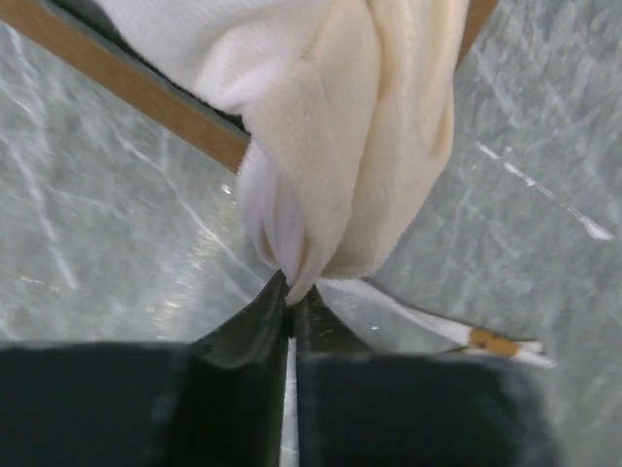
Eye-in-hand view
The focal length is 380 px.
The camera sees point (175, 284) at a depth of 217 millimeters.
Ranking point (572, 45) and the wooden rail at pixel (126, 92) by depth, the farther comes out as point (572, 45).
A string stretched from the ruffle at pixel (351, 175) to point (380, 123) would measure 17 millimeters.
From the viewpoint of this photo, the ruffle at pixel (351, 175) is 97 millimeters away.
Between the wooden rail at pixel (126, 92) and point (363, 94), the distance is 63 millimeters.
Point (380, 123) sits 99 millimeters from the camera.
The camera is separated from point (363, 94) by 92 millimeters.
